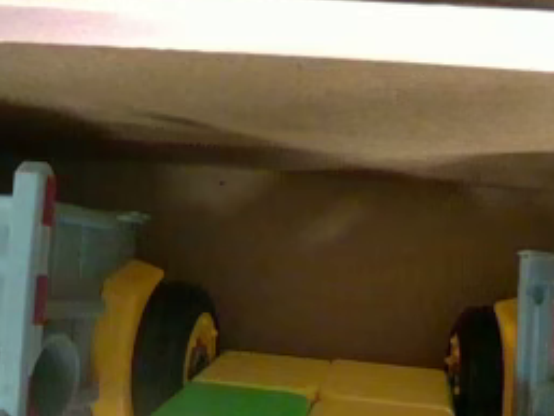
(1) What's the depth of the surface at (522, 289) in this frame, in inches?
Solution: Roughly 4.5 in
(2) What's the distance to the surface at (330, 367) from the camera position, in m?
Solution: Roughly 0.150 m
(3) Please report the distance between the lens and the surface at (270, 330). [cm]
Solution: Roughly 16.5 cm
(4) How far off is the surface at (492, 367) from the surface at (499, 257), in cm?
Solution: Roughly 4.0 cm
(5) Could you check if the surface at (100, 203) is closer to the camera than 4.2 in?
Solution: No
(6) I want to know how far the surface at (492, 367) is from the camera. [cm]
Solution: Roughly 12.7 cm
